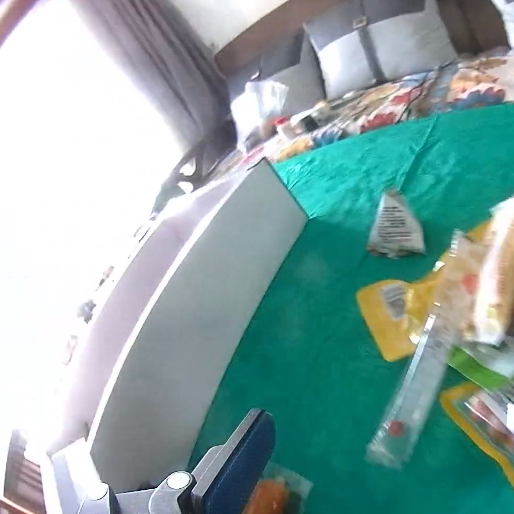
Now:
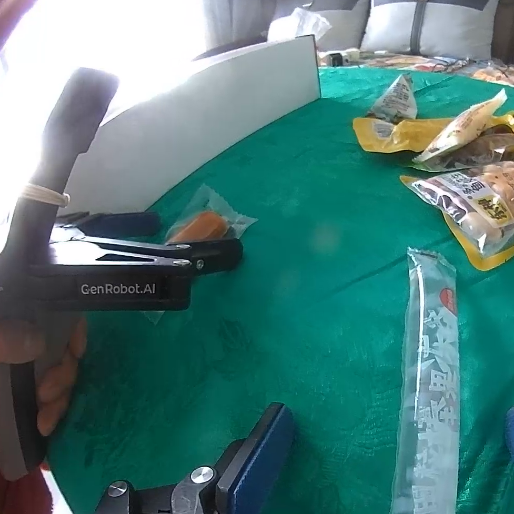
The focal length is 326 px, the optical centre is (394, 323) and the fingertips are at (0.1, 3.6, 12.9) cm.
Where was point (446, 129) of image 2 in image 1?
[480, 299]
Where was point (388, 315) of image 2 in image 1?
out of view
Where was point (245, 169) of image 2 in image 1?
[272, 385]
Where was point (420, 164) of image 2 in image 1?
[459, 366]
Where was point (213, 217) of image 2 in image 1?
[270, 486]
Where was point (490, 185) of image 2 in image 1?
out of view
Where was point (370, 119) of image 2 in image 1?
[375, 284]
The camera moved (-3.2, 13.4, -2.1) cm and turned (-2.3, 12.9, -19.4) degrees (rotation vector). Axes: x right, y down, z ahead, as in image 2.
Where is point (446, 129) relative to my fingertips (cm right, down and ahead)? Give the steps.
Match in image 1: (480, 299)
Lens distortion: too large to triangulate
Depth ~ 20.9 cm
Right of the camera ~ 3.9 cm
Down from the camera ~ -14.4 cm
Offset = (right, down, depth) - fingertips = (3.9, -14.4, 20.9) - (0.1, 3.6, 12.9) = (3.8, -18.0, 8.0) cm
Is that point where the fingertips would close? no
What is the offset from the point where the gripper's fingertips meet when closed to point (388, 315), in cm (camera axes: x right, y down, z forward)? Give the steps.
Match in image 1: out of view, so can't triangulate
Depth ~ 14.9 cm
Right of the camera = (x - centre x) * depth / focal length = (388 - 394) * 14.9 / 326 = -0.3 cm
Down from the camera = (y - centre y) * depth / focal length = (315 - 323) * 14.9 / 326 = -0.4 cm
Offset = (right, down, depth) - fingertips = (-0.3, -0.4, 14.9) - (0.1, 3.6, 12.9) = (-0.4, -4.0, 2.0) cm
Is that point where the fingertips would close? no
